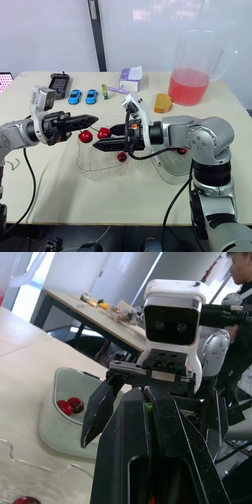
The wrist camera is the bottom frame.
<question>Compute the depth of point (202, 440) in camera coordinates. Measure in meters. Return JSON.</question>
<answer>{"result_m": 0.063}</answer>
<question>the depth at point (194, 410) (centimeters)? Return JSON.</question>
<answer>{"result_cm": 16.4}</answer>
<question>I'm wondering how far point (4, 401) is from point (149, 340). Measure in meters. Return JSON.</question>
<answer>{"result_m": 0.276}</answer>
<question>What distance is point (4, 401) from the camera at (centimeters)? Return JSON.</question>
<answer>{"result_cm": 33.2}</answer>
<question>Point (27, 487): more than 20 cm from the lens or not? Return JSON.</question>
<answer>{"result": true}</answer>
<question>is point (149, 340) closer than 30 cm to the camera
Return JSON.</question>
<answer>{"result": true}</answer>
